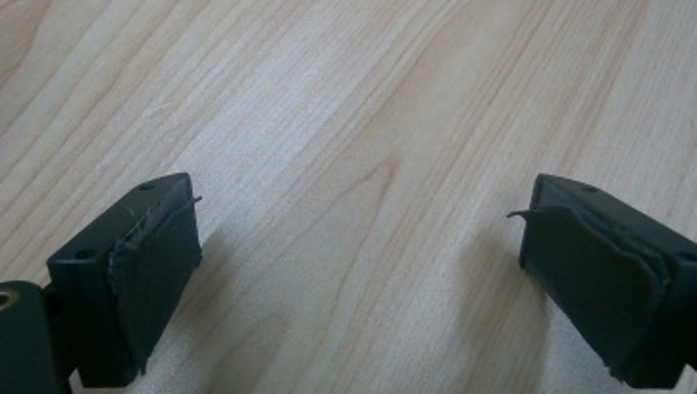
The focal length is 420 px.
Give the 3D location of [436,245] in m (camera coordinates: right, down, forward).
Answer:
(0.022, 0.012, 0.105)

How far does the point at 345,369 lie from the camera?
0.298ft

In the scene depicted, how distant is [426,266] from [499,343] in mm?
23

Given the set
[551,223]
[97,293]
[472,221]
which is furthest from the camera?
[472,221]

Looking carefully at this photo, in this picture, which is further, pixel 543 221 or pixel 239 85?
pixel 239 85

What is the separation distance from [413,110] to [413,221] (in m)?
0.04

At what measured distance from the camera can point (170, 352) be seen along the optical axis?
0.09m

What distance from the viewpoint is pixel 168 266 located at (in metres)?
0.08

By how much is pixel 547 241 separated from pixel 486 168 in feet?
0.12

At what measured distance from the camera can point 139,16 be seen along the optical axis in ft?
0.44

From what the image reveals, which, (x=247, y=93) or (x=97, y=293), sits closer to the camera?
(x=97, y=293)

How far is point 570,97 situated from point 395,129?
0.180 ft

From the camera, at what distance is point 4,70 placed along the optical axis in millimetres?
122

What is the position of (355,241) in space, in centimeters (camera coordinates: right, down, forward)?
(0.2, 1.1, 10.4)

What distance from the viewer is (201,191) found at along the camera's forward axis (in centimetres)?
10.7

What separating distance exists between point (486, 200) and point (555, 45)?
6.3cm

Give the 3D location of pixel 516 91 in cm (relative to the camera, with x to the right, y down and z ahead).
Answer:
(5.0, -3.1, 12.7)

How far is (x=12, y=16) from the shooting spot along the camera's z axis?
13.2cm

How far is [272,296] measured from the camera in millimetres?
97

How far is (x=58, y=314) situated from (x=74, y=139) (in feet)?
0.22

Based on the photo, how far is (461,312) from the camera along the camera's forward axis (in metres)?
0.10

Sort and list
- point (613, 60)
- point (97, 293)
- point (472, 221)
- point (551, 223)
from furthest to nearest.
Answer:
point (613, 60) > point (472, 221) > point (551, 223) > point (97, 293)

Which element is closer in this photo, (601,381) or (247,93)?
(601,381)
